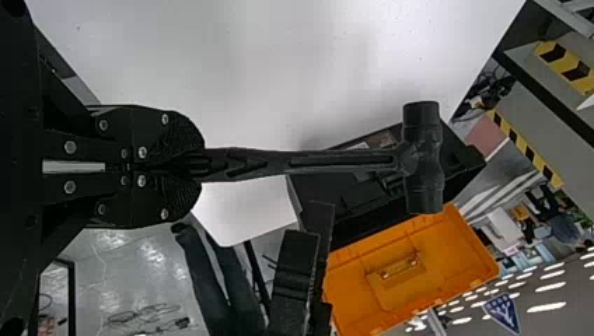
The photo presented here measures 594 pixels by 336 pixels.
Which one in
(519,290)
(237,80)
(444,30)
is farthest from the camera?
(519,290)

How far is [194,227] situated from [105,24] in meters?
2.043

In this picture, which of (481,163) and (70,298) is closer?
(481,163)

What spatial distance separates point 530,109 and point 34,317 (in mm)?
3356

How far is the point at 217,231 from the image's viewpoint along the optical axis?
2.280ft

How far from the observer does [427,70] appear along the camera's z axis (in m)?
0.501

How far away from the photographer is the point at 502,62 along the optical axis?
4.902 feet

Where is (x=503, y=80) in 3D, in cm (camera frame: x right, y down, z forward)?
(146.9, -61.4, 214.3)

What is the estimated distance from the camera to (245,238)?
2.579 feet

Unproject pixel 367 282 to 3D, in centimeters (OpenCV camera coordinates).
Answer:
(14.9, 24.5, 64.0)

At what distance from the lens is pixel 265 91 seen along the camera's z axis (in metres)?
0.401

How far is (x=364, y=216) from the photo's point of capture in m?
0.667

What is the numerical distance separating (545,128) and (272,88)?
2506 mm

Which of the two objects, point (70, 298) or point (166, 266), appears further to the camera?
point (166, 266)

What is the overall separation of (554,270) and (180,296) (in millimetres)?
7544

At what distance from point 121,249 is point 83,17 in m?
2.203

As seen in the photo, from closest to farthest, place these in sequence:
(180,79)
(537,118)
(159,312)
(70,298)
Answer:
(180,79) → (70,298) → (537,118) → (159,312)

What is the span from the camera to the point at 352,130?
562mm

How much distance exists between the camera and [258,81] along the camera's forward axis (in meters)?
0.383

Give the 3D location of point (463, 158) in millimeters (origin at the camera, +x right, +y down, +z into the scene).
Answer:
(296, -14, 540)

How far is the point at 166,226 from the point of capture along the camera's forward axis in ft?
6.747

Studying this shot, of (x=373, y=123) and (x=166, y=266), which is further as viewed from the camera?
(x=166, y=266)

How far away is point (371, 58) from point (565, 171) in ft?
7.964
